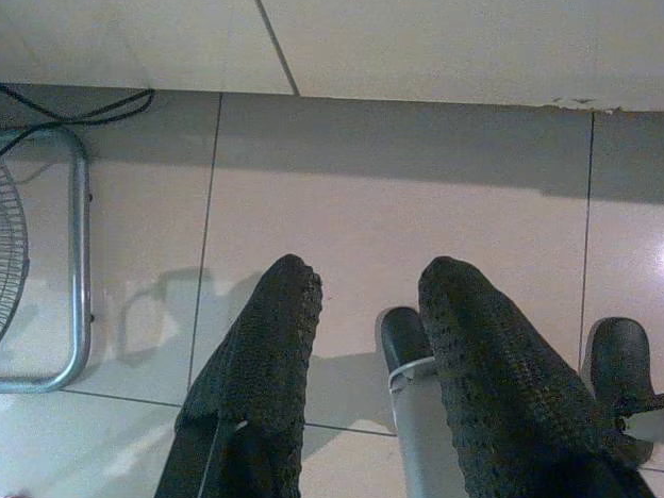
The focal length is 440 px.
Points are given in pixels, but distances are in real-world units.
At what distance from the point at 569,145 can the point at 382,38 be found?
0.358 m

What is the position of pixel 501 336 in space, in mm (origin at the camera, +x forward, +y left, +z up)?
(70, -28, -14)

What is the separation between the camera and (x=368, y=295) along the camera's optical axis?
671 millimetres

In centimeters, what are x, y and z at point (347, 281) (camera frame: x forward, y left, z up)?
(67.7, -2.4, -5.1)

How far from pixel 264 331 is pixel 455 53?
0.490 m

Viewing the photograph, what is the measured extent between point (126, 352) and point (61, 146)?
36.6cm

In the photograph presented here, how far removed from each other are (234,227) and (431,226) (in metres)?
0.313

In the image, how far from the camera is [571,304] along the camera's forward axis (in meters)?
0.627

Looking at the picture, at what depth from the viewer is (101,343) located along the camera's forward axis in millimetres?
717

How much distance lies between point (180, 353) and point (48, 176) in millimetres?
376

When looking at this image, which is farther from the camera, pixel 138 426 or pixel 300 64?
pixel 138 426

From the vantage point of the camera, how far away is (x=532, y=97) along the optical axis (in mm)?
563

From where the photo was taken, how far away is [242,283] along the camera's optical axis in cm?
69.6

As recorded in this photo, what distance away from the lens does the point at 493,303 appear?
77 millimetres

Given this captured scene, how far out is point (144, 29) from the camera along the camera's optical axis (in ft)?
1.639

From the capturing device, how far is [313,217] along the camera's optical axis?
690mm

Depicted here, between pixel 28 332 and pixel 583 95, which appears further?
pixel 28 332

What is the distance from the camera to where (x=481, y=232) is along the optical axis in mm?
654

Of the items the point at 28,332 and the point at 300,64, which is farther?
the point at 28,332

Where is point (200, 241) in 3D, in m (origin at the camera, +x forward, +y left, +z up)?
(0.707, 0.215, 0.013)
